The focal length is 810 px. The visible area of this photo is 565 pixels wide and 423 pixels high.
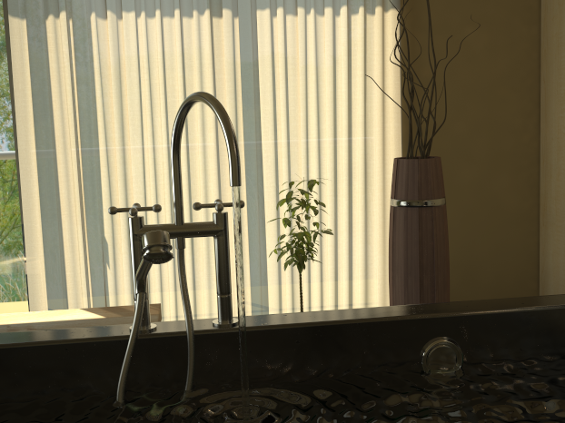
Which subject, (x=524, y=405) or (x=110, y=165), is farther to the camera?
(x=110, y=165)

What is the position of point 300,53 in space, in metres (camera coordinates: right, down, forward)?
(0.08, -0.73, 3.71)

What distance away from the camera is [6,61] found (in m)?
3.76

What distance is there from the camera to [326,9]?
369 cm

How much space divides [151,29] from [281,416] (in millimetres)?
2536

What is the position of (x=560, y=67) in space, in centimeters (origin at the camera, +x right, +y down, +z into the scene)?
(127, -66, 365)

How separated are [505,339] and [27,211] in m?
2.57

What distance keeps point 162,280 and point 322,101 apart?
111cm

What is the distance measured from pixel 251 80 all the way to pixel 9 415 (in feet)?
8.01

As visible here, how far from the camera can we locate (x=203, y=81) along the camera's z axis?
3.66 m

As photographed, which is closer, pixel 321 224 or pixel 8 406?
pixel 8 406

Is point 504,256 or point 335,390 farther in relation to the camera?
point 504,256

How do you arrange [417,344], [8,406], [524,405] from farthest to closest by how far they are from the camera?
[417,344]
[8,406]
[524,405]

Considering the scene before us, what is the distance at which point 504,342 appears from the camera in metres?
1.64

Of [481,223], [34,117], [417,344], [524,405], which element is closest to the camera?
[524,405]

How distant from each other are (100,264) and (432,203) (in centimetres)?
157

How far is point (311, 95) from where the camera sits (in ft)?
12.2

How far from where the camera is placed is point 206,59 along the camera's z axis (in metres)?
3.65

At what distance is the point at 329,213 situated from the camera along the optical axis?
12.5ft

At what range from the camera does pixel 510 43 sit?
384 cm

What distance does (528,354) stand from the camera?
1655 millimetres

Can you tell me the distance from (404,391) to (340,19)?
2.49 m

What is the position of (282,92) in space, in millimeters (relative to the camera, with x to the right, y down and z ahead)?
(3, -549, 3720)
